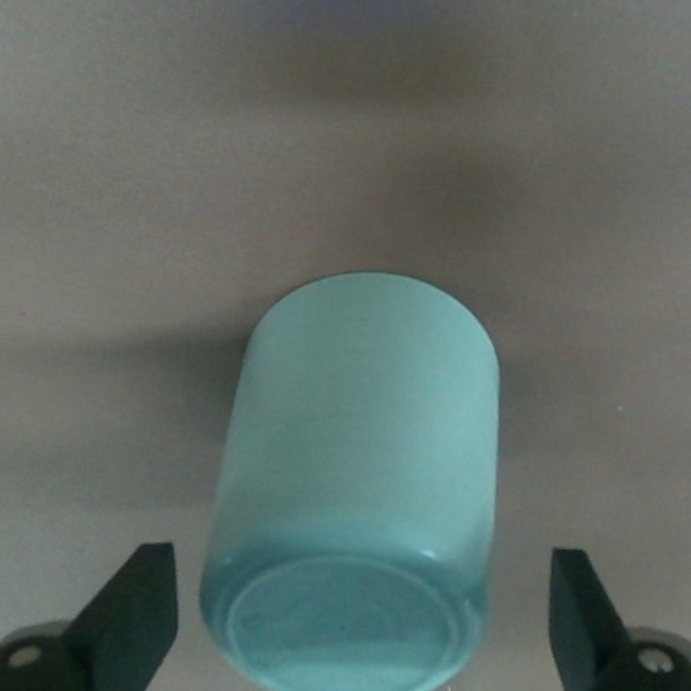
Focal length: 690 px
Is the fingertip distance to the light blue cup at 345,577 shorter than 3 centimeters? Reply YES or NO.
NO
